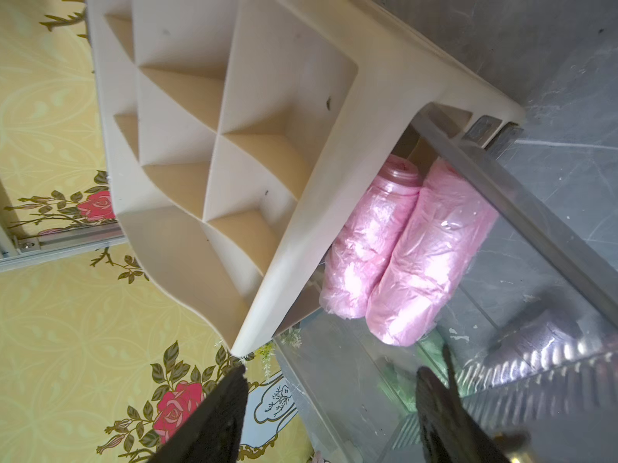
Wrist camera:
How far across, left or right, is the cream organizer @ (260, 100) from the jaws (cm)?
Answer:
2.8 centimeters to the left.
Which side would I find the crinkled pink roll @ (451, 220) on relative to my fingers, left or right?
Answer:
Right.
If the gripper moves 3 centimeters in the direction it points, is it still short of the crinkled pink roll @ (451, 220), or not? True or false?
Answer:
True.
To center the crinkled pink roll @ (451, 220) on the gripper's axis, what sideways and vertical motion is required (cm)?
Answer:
5.9 centimeters to the right / 3.7 centimeters up.
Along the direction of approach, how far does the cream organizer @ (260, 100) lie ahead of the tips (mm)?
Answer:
Around 61 millimeters.
